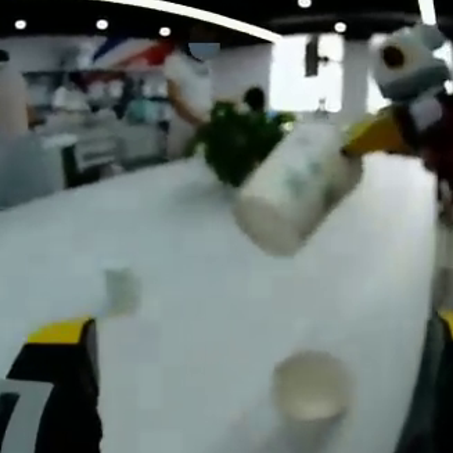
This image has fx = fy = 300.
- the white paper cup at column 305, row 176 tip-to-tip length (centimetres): 9.4
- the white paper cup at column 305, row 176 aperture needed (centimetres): 5.2
